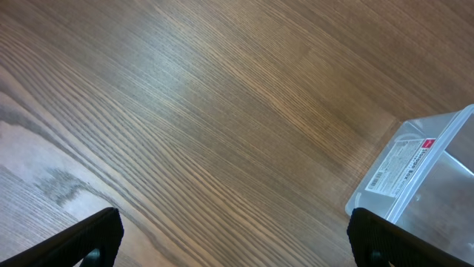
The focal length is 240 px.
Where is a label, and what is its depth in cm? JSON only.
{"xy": [405, 156], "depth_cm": 27.7}
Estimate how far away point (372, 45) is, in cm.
34.1
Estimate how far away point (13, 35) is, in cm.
30.7
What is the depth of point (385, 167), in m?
0.300
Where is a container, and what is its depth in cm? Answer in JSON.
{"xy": [401, 190], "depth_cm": 24.3}
